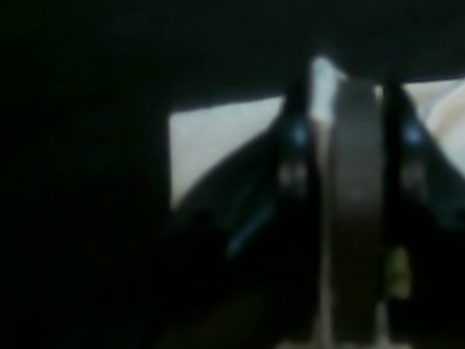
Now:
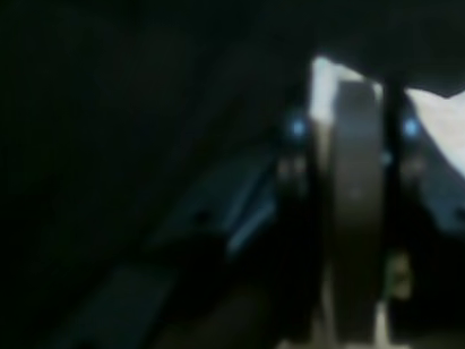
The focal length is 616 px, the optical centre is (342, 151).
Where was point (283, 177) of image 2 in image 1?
on the gripper
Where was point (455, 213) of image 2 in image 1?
on the gripper
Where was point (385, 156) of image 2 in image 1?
on the gripper
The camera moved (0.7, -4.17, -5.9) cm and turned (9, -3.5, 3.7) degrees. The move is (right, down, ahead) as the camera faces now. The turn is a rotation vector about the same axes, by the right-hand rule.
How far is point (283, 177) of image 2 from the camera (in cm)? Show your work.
Same point in image 1: it moves with the camera, so can't triangulate
Depth by eye ≈ 9.5 cm
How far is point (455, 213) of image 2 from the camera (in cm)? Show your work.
Same point in image 1: it moves with the camera, so can't triangulate
Depth by eye ≈ 8.5 cm
